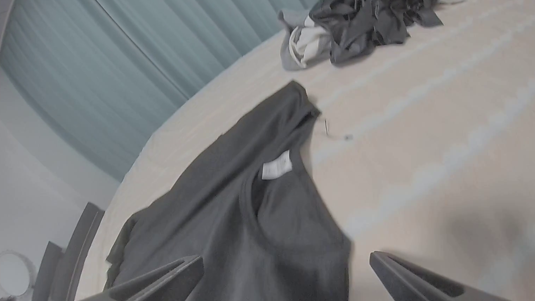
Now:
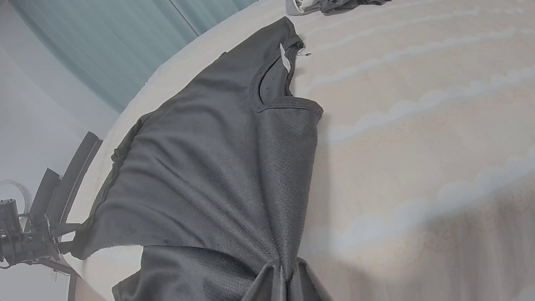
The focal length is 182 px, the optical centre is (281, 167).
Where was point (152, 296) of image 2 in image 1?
out of view
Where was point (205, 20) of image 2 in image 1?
[191, 80]
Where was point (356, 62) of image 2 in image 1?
[437, 154]
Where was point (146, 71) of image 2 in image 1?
[140, 138]
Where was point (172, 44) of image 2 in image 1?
[163, 109]
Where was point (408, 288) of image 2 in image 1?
out of view
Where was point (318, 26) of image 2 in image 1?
[339, 85]
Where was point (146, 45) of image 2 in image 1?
[137, 112]
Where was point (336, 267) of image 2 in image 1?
out of view
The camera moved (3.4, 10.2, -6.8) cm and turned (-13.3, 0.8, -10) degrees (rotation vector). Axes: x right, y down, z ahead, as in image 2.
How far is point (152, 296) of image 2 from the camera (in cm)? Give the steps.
In image 1: out of view, so can't triangulate
Depth by eye ≈ 12.3 cm
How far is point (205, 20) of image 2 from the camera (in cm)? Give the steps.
In image 1: (191, 80)
Lens distortion: too large to triangulate
Depth by eye ≈ 120.0 cm
